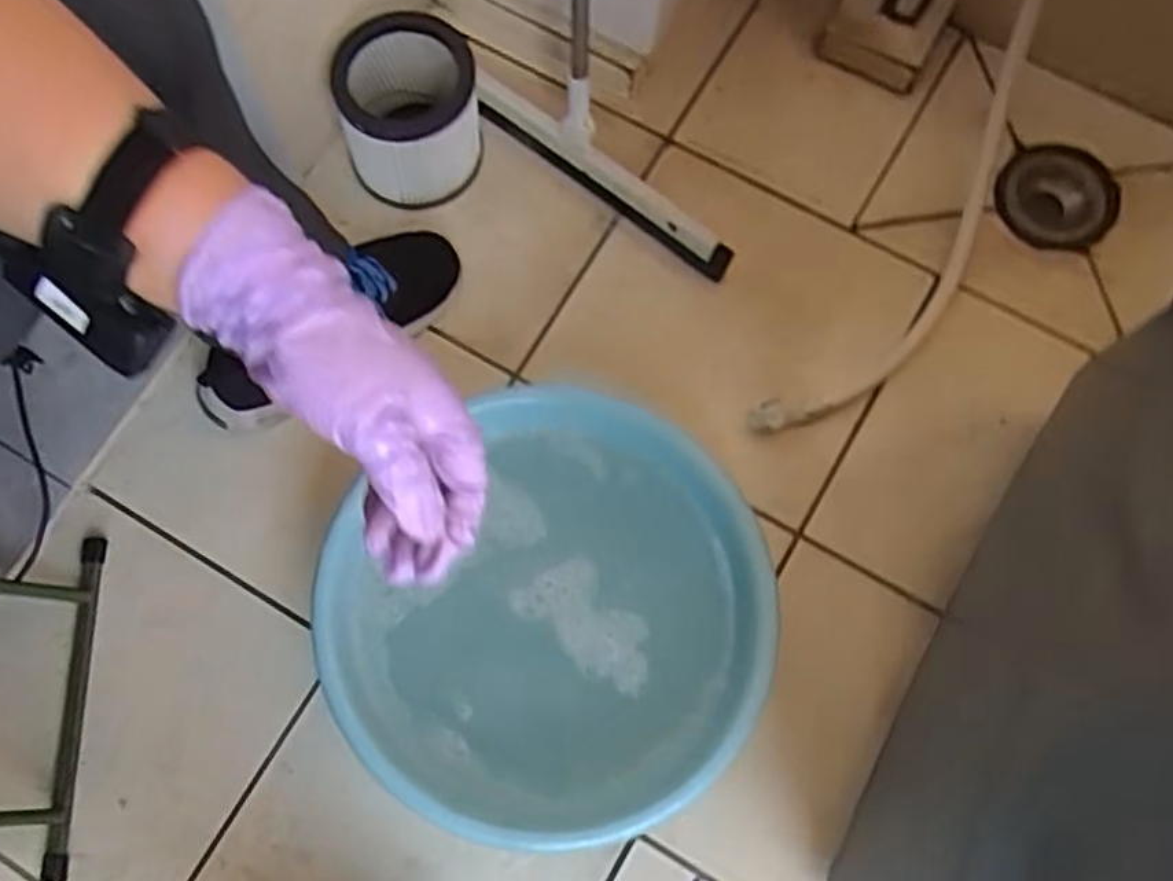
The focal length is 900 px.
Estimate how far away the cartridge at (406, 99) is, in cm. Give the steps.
Opposite edges: (406, 11), (406, 210)
True span ≈ 18.7 cm
Span in pixels = 210 - 11 = 199 px
Distance = focal length × true span / span in pixels = 900 × 18.7 / 199 = 84.6 cm
